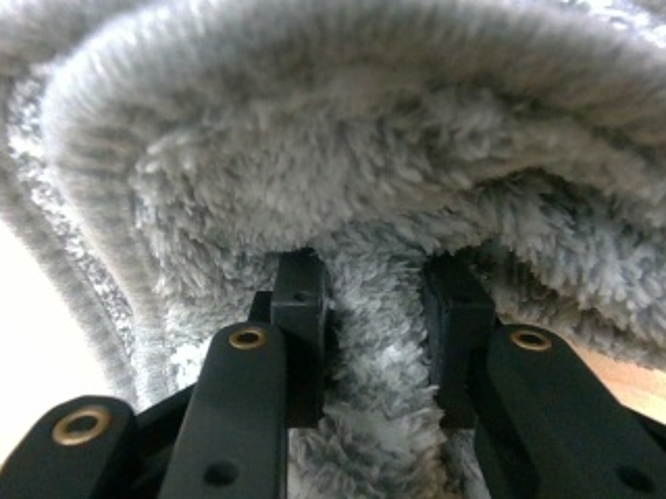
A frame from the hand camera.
Which has more distance from the camera: the grey towel at (377, 156) or the surface at (21, 400)?
the surface at (21, 400)
Work out how far the surface at (123, 88) is from the camera's viewpoint. Measure in centimetres.
6.8cm
How much distance separates the camera from the surface at (346, 59) (centimetres)?
6.5cm
dist the surface at (50, 38) to the grey towel at (377, 156) (centimetres)?
5.7cm
I need the actual distance from the surface at (123, 88) to the surface at (240, 211), not the on-screen one. Measure in centimetres.
2.9cm
What distance is the surface at (369, 283) from the camera at (centimetres)?
8.8cm
